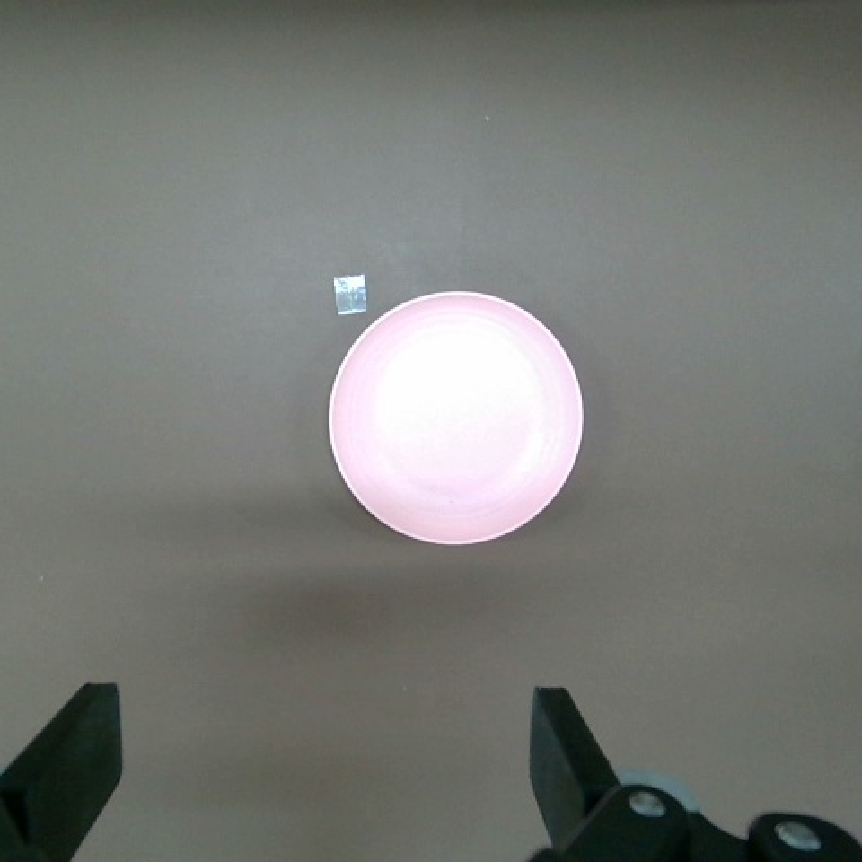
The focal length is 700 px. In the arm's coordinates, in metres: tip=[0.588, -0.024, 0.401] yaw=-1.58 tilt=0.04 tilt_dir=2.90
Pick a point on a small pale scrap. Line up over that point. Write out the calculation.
Small pale scrap: pixel (349, 286)
Where the gripper would land: (364, 452)
Gap right in the picture ≈ -0.009 m
Gap up in the picture ≈ 0.131 m
Picture right, in the arm's axes = (cos(yaw), sin(yaw)) = (cos(-1.58), sin(-1.58)) = (-0.009, -1.000)
Picture up, in the arm's axes = (-sin(yaw), cos(yaw)) = (1.000, -0.009)
Move = gap right × picture right + gap up × picture up = -0.009 × (-0.009, -1.000) + 0.131 × (1.000, -0.009) = (0.131, 0.008) m
Target = tip + move = (0.588, -0.024) + (0.131, 0.008) = (0.719, -0.016) m
Length of the move = √(0.131² + 0.008²) = 0.131 m
Already lined up (within 0.02 m)? 0.131 ≥ 0.02, so no
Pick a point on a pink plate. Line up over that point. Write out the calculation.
Pink plate: pixel (457, 395)
Where the gripper would land: (364, 452)
Gap right in the picture ≈ 0.075 m
Gap up in the picture ≈ 0.043 m
Picture right, in the arm's axes = (cos(yaw), sin(yaw)) = (cos(-1.58), sin(-1.58)) = (-0.009, -1.000)
Picture up, in the arm's axes = (-sin(yaw), cos(yaw)) = (1.000, -0.009)
Move = gap right × picture right + gap up × picture up = 0.075 × (-0.009, -1.000) + 0.043 × (1.000, -0.009) = (0.042, -0.075) m
Target = tip + move = (0.588, -0.024) + (0.042, -0.075) = (0.630, -0.099) m
Length of the move = √(0.042² + (-0.075)²) = 0.086 m
Already lined up (within 0.02 m)? 0.086 ≥ 0.02, so no
